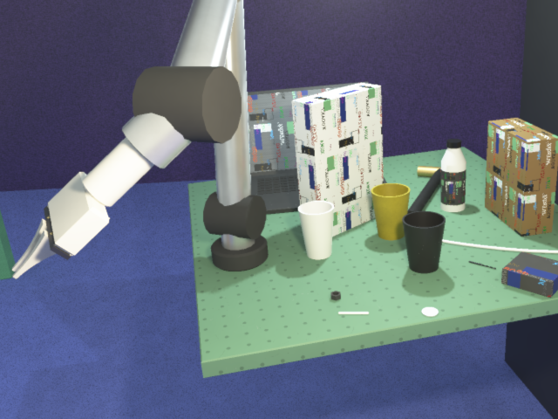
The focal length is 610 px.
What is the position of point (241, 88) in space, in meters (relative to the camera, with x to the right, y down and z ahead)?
(-0.065, -0.208, 1.064)

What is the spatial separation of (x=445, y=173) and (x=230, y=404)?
109.7cm

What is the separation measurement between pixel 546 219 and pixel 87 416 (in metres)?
1.524

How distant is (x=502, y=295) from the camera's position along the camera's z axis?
3.201ft

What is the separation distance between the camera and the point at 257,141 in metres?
1.594

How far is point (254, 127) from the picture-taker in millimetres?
1596

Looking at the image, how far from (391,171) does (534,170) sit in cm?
49.1

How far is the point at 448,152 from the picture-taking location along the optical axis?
126.3cm

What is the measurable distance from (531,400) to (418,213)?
1080 mm

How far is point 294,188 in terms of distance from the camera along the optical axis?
4.835 feet

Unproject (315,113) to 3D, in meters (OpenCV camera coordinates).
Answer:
(0.066, -0.175, 1.126)

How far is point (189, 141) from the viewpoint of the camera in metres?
0.685

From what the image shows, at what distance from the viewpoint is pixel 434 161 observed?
1.607 m

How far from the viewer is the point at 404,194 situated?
115.9 cm

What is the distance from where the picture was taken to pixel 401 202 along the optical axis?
116.0 centimetres

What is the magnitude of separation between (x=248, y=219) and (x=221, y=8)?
0.394m

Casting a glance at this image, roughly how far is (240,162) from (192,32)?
1.180 ft

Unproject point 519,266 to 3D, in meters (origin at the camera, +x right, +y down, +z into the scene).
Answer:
(0.396, 0.094, 0.999)
